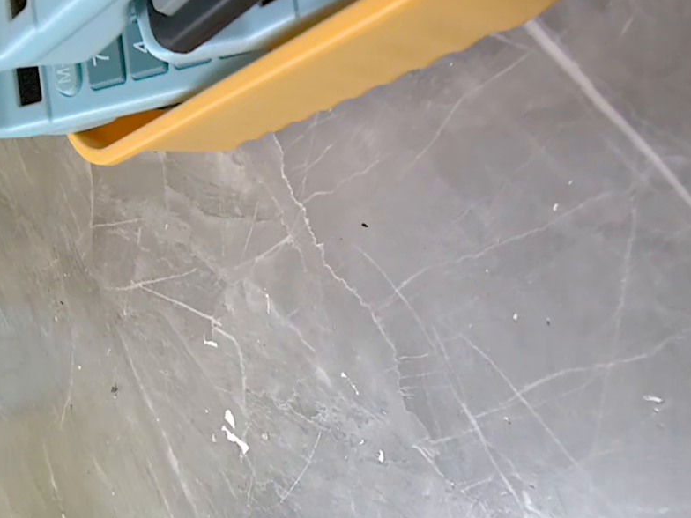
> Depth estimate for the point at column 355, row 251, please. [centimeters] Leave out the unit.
24.7
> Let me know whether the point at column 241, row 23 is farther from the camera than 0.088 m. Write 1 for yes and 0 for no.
1
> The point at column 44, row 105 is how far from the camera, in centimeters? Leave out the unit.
24.1
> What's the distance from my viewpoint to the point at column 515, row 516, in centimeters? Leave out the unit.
19.5
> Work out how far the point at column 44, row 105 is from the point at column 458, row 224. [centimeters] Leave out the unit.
16.4
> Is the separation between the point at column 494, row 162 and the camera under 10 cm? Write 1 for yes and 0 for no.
0
